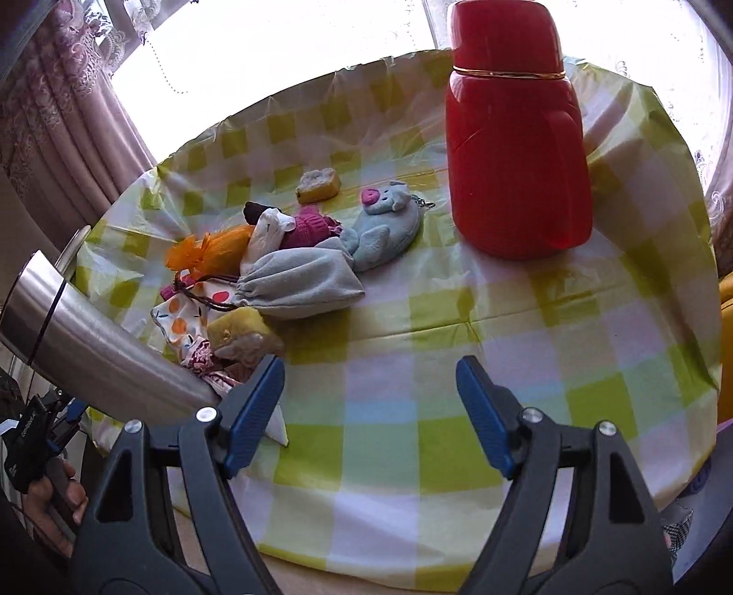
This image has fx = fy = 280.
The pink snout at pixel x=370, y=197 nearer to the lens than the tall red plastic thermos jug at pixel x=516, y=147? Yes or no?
no
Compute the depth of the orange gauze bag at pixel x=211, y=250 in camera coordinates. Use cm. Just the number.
26.8
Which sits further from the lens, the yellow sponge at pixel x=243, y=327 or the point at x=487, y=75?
yellow sponge at pixel x=243, y=327
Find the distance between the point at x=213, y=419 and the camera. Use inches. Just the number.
2.7
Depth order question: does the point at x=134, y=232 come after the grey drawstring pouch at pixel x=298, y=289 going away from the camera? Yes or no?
yes
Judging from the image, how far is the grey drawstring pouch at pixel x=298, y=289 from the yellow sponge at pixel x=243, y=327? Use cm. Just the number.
5.8
